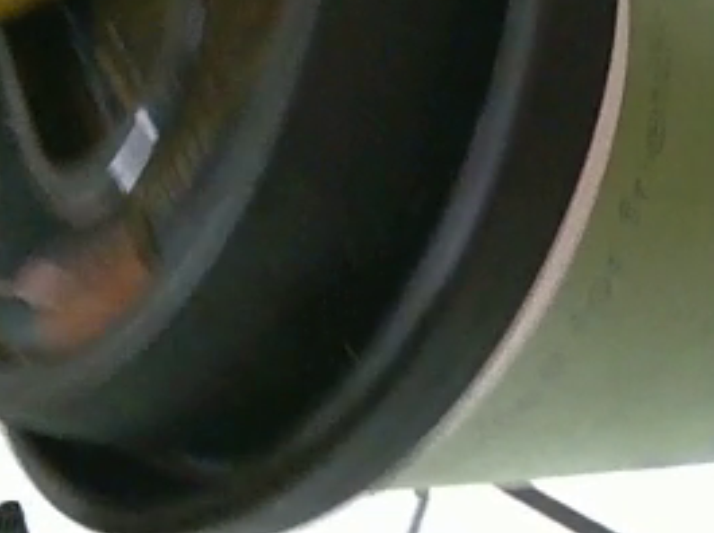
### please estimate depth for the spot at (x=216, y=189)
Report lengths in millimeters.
~81 mm.

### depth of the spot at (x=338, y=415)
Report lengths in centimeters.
~8.5 cm.

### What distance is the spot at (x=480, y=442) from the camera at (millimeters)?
~95 mm.

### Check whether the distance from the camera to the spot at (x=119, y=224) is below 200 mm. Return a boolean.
True

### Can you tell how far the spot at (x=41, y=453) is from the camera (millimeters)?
~106 mm.

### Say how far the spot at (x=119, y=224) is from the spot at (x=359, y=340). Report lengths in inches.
~1.0 in.

